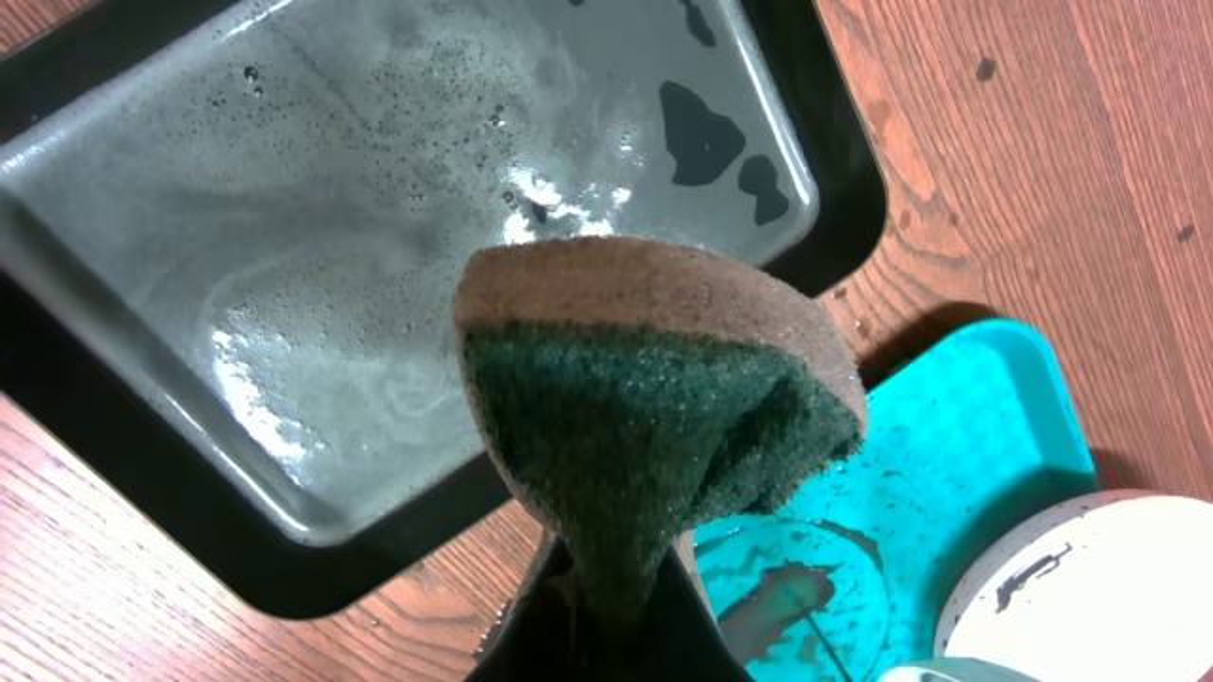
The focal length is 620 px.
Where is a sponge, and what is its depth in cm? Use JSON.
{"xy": [664, 381], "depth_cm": 6.8}
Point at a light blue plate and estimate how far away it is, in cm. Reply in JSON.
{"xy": [831, 574], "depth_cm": 32.2}
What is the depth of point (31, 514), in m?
0.23
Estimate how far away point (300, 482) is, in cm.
24.0
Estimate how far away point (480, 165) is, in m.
0.22
